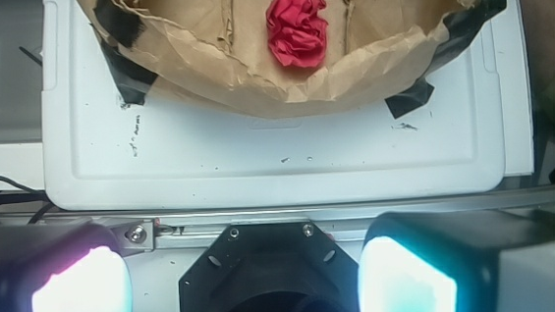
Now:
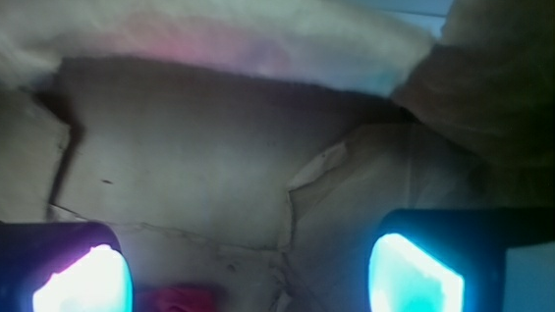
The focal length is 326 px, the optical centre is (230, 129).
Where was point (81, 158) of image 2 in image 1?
out of view
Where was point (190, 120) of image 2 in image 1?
out of view
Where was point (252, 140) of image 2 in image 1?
out of view
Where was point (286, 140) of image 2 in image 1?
out of view
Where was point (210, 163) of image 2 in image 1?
out of view
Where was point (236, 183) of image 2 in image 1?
out of view
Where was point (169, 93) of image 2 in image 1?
out of view
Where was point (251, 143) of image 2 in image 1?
out of view
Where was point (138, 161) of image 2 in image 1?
out of view
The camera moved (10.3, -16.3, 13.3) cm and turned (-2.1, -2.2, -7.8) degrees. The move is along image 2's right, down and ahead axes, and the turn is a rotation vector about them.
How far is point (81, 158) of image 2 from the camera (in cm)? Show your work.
Match in image 1: out of view, so can't triangulate
Depth by eye ≈ 13.7 cm
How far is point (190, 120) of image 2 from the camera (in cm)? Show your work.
Match in image 1: out of view, so can't triangulate
Depth by eye ≈ 13.5 cm
